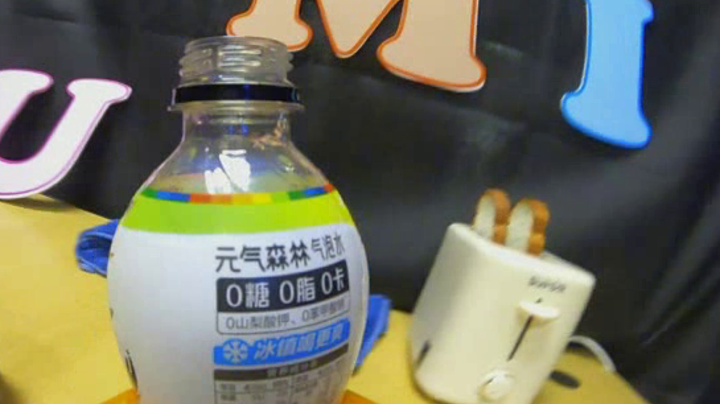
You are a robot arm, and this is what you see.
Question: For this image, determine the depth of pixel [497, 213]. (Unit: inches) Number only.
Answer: 17

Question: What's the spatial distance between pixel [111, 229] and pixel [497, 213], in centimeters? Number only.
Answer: 48

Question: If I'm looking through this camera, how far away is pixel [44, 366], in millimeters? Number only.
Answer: 230

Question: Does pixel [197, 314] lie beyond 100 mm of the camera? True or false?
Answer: False.

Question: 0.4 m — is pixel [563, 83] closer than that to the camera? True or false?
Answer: False.

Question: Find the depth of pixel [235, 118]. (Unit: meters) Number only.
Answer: 0.09

